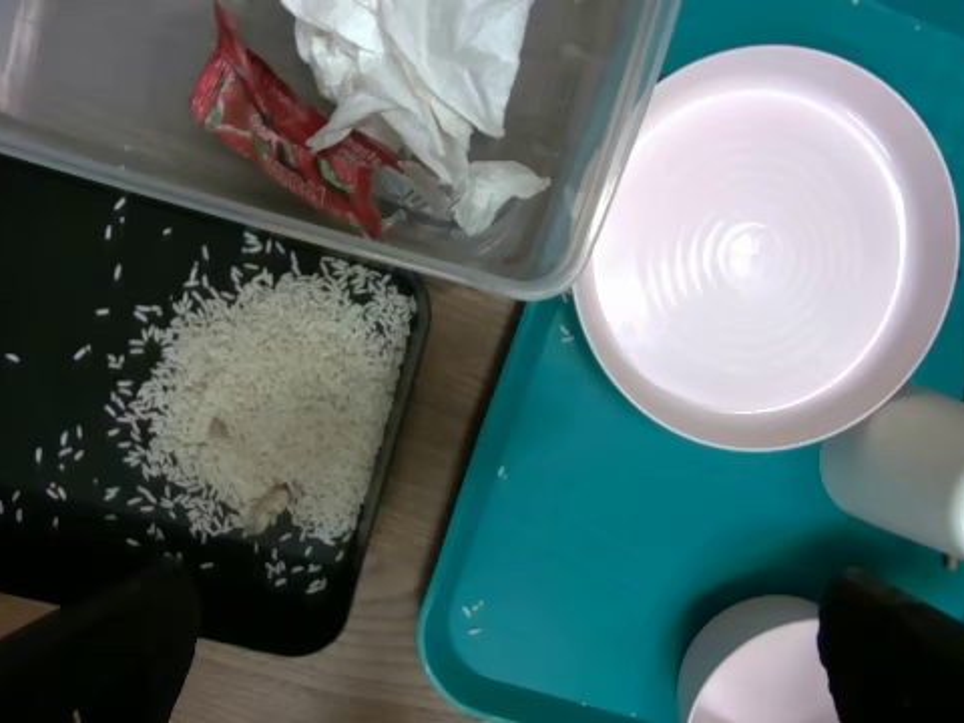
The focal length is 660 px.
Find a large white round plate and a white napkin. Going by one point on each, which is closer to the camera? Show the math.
Large white round plate: at (766, 282), depth ≈ 32.1 cm
White napkin: at (414, 59), depth ≈ 24.8 cm
Comparison: 24.8 < 32.1
Answer: white napkin
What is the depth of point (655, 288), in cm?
31.6
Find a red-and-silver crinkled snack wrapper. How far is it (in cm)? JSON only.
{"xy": [250, 109], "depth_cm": 24.8}
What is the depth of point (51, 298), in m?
0.30
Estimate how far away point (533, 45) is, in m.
0.29
